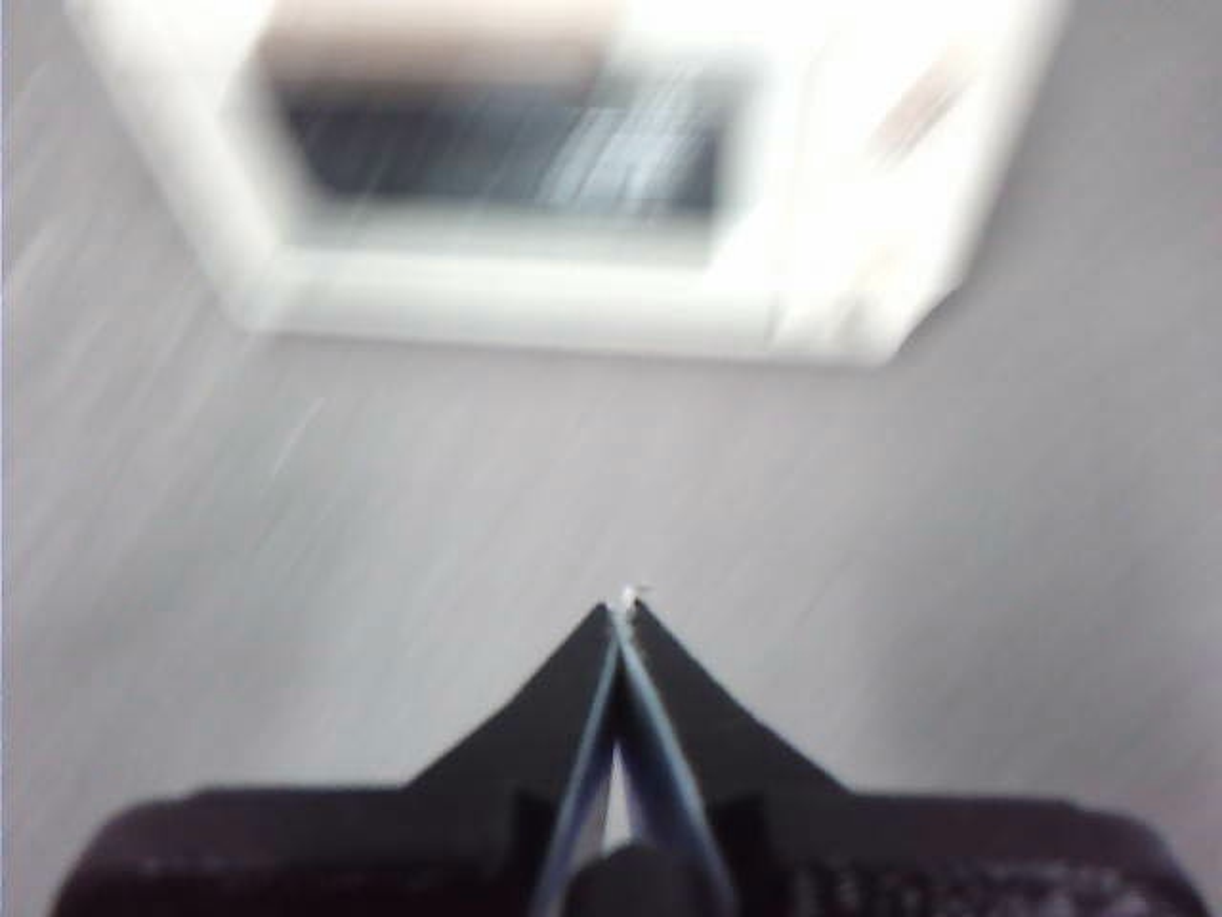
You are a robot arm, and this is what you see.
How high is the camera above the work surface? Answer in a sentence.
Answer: The camera is at 36.3 centimetres.
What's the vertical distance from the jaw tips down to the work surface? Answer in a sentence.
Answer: The drop is 23.7 centimetres.
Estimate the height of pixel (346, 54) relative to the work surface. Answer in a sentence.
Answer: Its height is 17.1 centimetres.
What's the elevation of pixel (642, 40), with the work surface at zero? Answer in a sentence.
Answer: It's 17.8 centimetres up.
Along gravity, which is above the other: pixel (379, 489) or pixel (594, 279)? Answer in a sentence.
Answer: Pixel (594, 279) is higher.
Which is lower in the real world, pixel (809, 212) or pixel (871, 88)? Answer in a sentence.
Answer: It's pixel (809, 212).
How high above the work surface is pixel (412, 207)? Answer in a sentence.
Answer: Its height is 8.5 centimetres.
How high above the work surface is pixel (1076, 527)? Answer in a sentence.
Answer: Its height is 0.0 centimetres.
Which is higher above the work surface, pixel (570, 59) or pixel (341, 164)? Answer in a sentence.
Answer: Pixel (570, 59) is higher.
